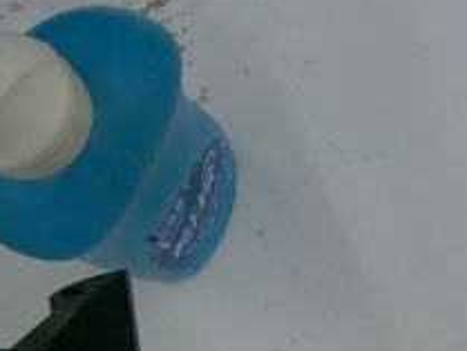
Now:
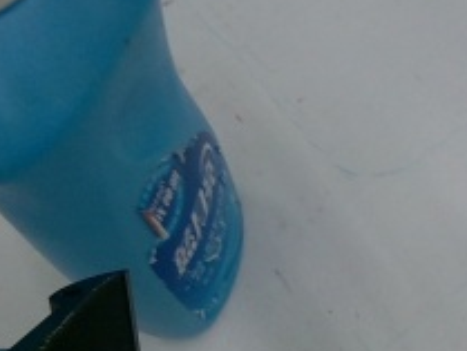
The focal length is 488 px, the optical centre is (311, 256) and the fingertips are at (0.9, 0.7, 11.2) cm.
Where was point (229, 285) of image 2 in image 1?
[216, 243]
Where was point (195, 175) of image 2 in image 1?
[196, 187]
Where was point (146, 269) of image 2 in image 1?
[150, 267]
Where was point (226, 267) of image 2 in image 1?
[216, 232]
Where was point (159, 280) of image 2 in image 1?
[160, 268]
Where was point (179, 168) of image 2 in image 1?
[184, 194]
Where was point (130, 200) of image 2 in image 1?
[143, 236]
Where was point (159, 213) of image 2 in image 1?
[164, 233]
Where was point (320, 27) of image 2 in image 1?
out of view
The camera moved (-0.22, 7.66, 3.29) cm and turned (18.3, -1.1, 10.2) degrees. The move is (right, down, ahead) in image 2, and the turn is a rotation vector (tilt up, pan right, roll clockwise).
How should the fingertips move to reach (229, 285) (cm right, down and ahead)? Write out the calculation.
Same point in image 1: (216, 243)
Lens distortion: small
With the camera's turn undone = (216, 243) rotated by (-18.3, 1.1, -10.2) degrees = (235, 419)
Disparity in y = 419 - 285 = 134 px
Pixels from centre = 419 - 256 = 163 px
Depth = (focal length × move down - pixels from centre × move ahead) / disparity = (488 × 7.66 - 163 × 3.29) / 134 = (3738.08 - 536.27) / 134 = 3201.81 / 134 = 23.9 cm
Right of the camera = (x - centre x) × depth / focal length = (229 - 311) × 23.9 / 488 = -4.0 cm
Down from the camera = (y - centre y) × depth / focal length = (285 - 256) × 23.9 / 488 = 1.4 cm
From the fingertips = (right, down, depth) - fingertips = (-4.0, 1.4, 23.9) - (0.9, 0.7, 11.2) = (-4.9, 0.7, 12.7) cm
Is that point where the fingertips would close? no
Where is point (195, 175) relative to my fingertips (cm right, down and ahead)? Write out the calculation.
Same point in image 1: (196, 187)
Lens distortion: small
With the camera's turn undone = (196, 187) rotated by (-18.3, 1.1, -10.2) degrees = (208, 364)
Disparity in y = 364 - 175 = 189 px
Pixels from centre = 364 - 256 = 108 px
Depth = (focal length × move down - pixels from centre × move ahead) / disparity = (488 × 7.66 - 108 × 3.29) / 189 = (3738.08 - 355.32) / 189 = 3382.76 / 189 = 17.9 cm
Right of the camera = (x - centre x) × depth / focal length = (195 - 311) × 17.9 / 488 = -4.3 cm
Down from the camera = (y - centre y) × depth / focal length = (175 - 256) × 17.9 / 488 = -3.0 cm
From the fingertips = (right, down, depth) - fingertips = (-4.3, -3.0, 17.9) - (0.9, 0.7, 11.2) = (-5.2, -3.7, 6.7) cm
Is that point where the fingertips would close? no
